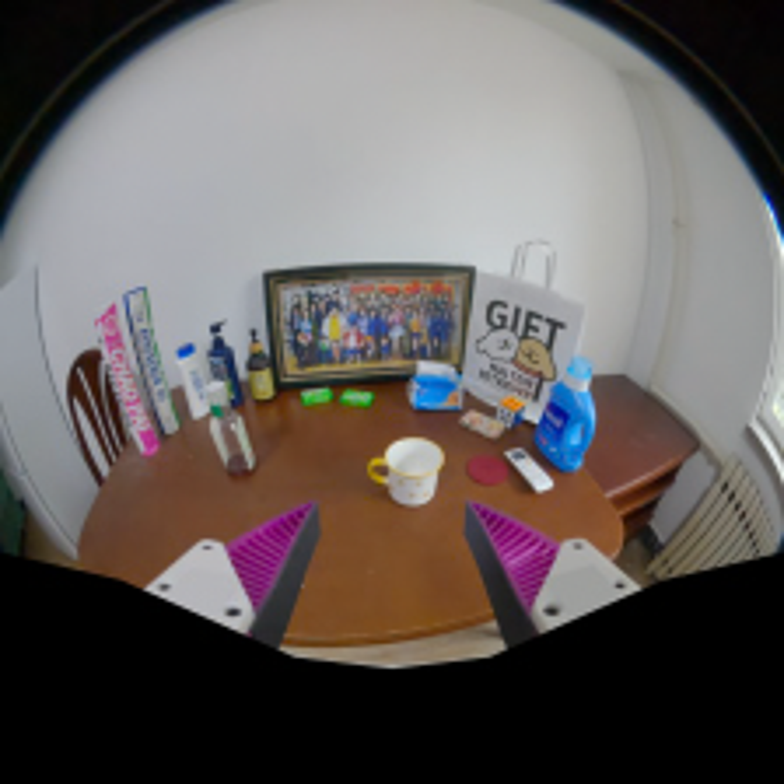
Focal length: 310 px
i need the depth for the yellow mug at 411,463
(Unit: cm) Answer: 55.6 centimetres.
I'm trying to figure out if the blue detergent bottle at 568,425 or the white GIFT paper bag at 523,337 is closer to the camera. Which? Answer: The blue detergent bottle.
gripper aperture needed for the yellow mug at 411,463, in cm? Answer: 11.2 centimetres.
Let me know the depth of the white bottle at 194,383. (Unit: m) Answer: 0.673 metres.
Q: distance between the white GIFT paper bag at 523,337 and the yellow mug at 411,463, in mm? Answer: 407 millimetres.
